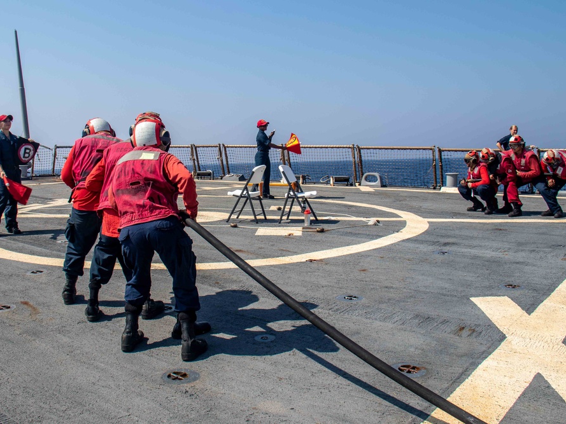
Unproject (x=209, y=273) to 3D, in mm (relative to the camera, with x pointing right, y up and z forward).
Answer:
(-892, -738, 6129)

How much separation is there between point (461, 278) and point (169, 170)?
361cm

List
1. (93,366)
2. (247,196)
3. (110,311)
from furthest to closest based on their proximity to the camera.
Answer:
(247,196), (110,311), (93,366)

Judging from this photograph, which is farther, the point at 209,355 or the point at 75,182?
the point at 75,182

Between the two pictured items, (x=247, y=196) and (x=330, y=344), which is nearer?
(x=330, y=344)

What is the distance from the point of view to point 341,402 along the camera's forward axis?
10.1 feet

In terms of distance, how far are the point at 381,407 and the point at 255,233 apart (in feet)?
18.8

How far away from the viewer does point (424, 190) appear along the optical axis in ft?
51.5

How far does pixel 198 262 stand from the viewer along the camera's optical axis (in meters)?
6.69

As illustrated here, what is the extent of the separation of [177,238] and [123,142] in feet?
3.87

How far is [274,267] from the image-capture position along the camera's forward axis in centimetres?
631

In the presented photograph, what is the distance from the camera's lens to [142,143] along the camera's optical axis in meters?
3.91

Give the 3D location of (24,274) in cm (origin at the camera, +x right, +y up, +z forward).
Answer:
(-307, -75, 600)

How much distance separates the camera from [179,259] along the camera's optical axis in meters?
3.77

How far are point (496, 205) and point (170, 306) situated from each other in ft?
25.8

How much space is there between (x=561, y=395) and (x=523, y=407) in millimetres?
317

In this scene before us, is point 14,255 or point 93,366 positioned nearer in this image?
point 93,366

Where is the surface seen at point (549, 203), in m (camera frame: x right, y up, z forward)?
(5.12, 0.16, 9.84)

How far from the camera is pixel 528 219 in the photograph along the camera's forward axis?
962 centimetres

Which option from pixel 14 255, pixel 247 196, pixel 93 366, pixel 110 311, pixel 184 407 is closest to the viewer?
pixel 184 407

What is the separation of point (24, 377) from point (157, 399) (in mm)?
1031

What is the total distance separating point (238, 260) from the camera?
3.46 metres

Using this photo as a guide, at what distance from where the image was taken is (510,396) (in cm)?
311
